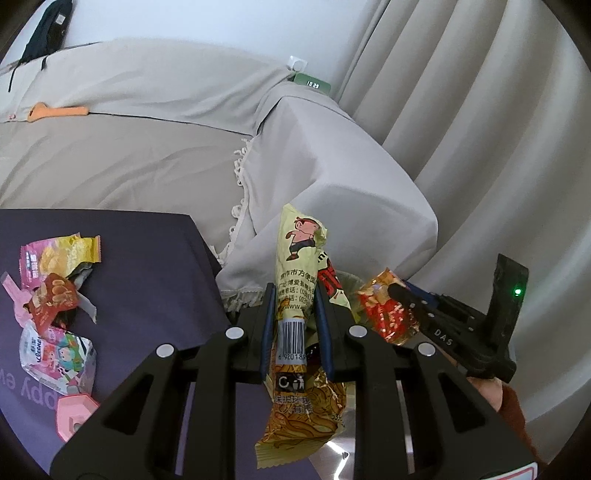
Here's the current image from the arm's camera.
(1) Hey, which is nearer the camera, point (353, 226) or point (211, 66)?
Solution: Point (353, 226)
(2) Find the grey-draped sofa. Give the pixel, then the depth in inches. Not visible? Then just say 'absent'.
Solution: (129, 158), 16.0 in
